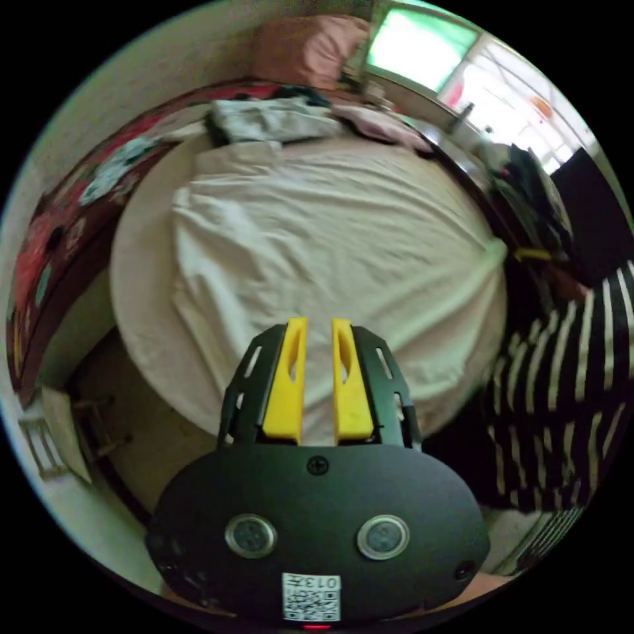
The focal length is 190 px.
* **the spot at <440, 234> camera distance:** 12.5 in
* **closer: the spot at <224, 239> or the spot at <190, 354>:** the spot at <190, 354>
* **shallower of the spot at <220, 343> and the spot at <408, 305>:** the spot at <220, 343>
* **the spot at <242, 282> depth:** 8.8 in
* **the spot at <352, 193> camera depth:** 11.6 in
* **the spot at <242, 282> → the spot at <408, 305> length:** 9.4 in
